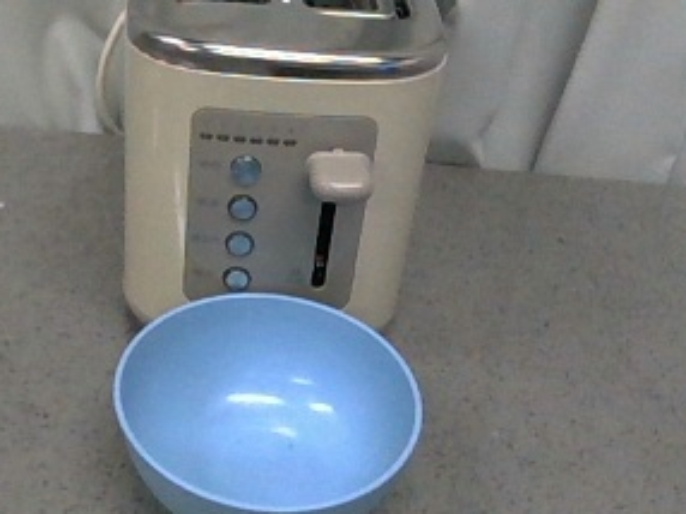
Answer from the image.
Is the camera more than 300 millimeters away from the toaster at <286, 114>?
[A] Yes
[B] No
[A] Yes
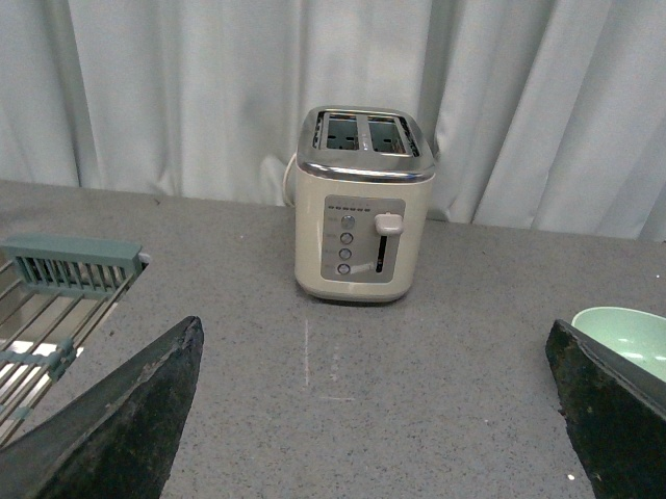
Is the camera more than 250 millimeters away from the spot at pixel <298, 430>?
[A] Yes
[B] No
[A] Yes
